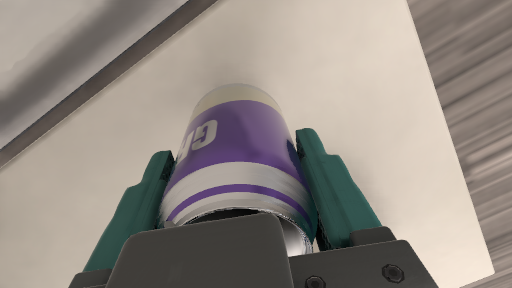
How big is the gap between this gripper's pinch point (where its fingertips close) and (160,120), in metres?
0.12

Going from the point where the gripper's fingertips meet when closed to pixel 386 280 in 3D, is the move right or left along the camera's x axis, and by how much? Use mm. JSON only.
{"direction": "right", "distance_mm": 40}

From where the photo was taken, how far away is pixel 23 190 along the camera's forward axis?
0.906 ft

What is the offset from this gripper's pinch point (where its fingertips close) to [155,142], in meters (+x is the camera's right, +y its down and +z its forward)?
(-0.083, -0.011, 0.102)

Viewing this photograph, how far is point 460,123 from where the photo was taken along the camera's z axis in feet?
4.34

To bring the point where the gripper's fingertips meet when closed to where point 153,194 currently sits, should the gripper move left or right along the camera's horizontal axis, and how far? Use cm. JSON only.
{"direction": "left", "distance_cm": 3.3}

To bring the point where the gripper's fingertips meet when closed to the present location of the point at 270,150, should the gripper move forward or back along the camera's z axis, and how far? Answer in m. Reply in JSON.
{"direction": "back", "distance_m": 0.046}

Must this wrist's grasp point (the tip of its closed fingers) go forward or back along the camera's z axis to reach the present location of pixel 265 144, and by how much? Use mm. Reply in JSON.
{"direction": "back", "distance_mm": 43}

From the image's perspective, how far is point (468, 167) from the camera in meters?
1.46

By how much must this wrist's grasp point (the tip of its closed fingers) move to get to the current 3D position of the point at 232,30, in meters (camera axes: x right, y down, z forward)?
(-0.008, -0.097, 0.058)

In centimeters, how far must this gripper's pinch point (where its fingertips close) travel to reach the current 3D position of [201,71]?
10.6

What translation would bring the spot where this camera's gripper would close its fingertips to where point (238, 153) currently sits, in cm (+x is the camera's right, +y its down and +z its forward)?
(0.4, -0.6, -5.3)

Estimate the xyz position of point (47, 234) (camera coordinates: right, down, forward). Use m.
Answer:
(-0.230, 0.100, 0.307)

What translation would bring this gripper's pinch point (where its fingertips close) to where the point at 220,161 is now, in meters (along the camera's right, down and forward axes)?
(-0.002, -0.003, -0.057)

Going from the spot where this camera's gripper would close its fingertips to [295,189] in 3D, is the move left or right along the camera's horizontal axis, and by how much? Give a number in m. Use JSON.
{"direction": "right", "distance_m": 0.025}

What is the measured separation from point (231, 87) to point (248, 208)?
102mm

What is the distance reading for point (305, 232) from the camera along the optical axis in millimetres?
95

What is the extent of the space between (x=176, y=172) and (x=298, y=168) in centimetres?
5.0

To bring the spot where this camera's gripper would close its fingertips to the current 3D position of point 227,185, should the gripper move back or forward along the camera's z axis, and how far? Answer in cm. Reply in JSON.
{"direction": "back", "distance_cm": 6.4}

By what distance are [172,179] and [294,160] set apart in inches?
2.02
